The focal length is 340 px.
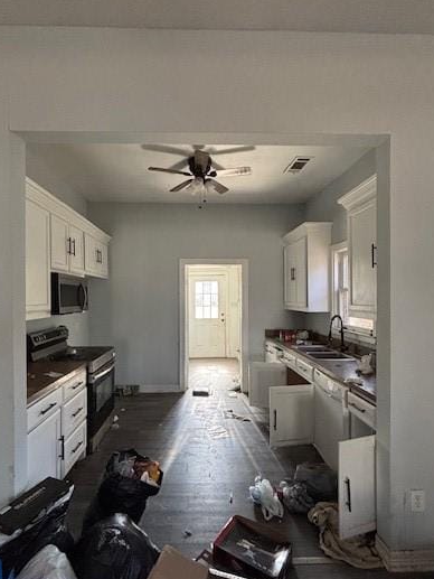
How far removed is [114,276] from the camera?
200 inches

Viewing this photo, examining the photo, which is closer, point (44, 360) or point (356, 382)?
point (356, 382)

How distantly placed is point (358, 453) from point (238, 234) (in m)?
3.78

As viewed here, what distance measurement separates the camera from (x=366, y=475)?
1.89m

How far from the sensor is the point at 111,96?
5.64ft

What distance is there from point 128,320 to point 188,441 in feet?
7.50

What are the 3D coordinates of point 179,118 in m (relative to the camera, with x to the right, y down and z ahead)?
(-0.19, -0.85, 1.74)

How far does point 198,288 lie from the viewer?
844 centimetres

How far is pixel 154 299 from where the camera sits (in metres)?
5.14

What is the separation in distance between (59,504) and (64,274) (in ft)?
7.23

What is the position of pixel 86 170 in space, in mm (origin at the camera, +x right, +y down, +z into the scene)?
(-1421, -1283, 3712)

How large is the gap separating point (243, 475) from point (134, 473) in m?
1.18

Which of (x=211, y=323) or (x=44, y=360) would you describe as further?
(x=211, y=323)

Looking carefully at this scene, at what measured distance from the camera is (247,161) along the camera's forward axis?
354cm

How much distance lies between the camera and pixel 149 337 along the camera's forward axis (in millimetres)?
5115

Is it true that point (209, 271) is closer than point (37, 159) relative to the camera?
No

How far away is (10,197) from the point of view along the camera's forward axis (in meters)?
1.67

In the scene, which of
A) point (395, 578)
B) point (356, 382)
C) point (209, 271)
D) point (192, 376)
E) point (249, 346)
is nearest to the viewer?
point (395, 578)

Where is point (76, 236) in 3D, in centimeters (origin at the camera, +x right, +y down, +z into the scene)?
(-148, -55, 355)

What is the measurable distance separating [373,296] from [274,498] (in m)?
1.62

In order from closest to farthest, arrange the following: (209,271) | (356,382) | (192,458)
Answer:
(356,382)
(192,458)
(209,271)

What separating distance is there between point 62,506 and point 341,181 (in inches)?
157

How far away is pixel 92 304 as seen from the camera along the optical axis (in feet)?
16.5
